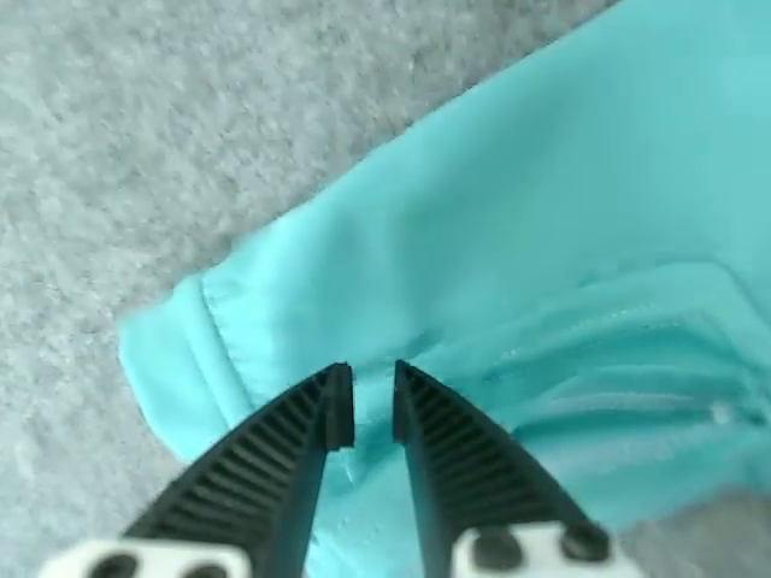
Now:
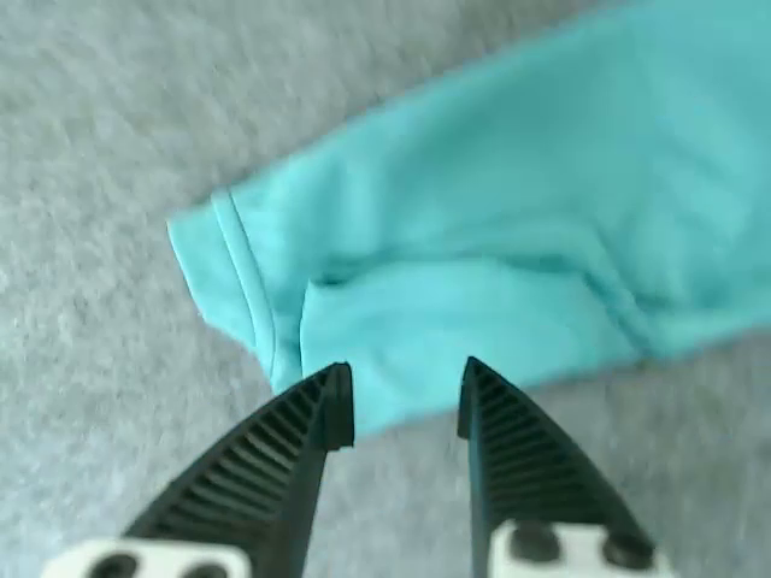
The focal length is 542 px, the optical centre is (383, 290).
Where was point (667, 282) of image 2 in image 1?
out of view
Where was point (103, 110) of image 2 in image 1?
[45, 181]
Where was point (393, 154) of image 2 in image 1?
[419, 199]
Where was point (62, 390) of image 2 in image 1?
[32, 537]
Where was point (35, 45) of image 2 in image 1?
out of view
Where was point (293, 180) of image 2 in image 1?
[281, 251]
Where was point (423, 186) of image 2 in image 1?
[467, 237]
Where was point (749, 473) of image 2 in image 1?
out of view
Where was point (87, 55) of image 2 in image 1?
[21, 116]
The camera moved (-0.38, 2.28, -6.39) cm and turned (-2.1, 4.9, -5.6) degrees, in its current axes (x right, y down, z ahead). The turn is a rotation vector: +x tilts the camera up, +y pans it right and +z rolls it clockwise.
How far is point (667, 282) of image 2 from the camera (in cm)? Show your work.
Match in image 1: out of view, so can't triangulate
Depth by eye ≈ 21.3 cm
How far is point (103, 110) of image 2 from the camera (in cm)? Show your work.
Match in image 1: (45, 181)
Lens distortion: small
Without the rotation = (45, 181) rotated by (2.1, -4.9, 5.6) degrees = (-12, 116)
Parallax in x = -12 - 103 = -115 px
Pixels from centre = -12 - 383 = -395 px
Depth = (focal length × move right - pixels from centre × move ahead) / parallax = (542 × (-0.38) - (-395) × (-6.39)) / (-115) = (-205.96 - 2524.05) / (-115) = -2730.01 / (-115) = 23.7 cm
